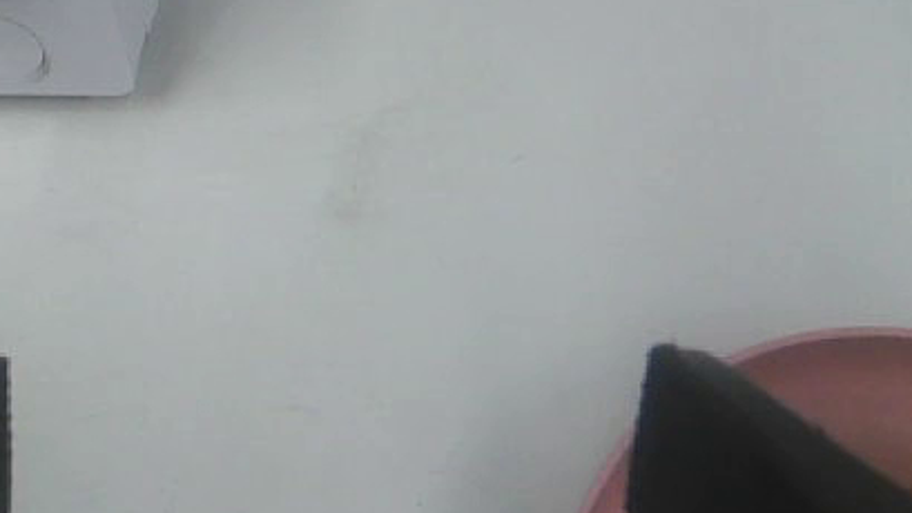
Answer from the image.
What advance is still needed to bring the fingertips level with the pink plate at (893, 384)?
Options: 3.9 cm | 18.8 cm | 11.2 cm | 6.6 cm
18.8 cm
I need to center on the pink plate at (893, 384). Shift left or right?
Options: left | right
right
